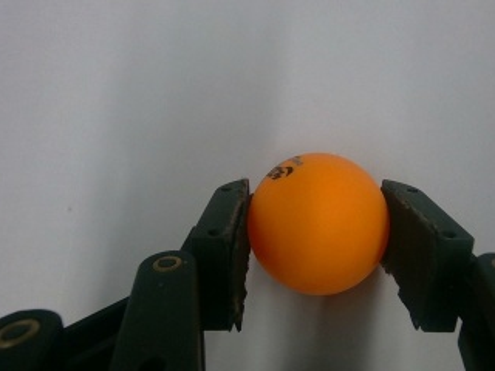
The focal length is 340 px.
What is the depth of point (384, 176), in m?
0.122
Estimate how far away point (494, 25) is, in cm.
12.6
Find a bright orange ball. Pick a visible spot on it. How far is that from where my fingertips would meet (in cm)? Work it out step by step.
Where the fingertips would meet: pixel (314, 207), depth ~ 11.4 cm
Bright orange ball: pixel (319, 212), depth ~ 7.2 cm
Ahead = object depth - fingertip depth = 7.2 - 11.4 = -4.2 cm
Right of the fingertips ~ -0.3 cm
Down from the fingertips ~ -0.2 cm
Total distance = sqrt(ahead**2 + right**2 + down**2) = sqrt((-4.2)**2 + (-0.3)**2 + (-0.2)**2) = 4.2 cm
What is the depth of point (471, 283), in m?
0.065
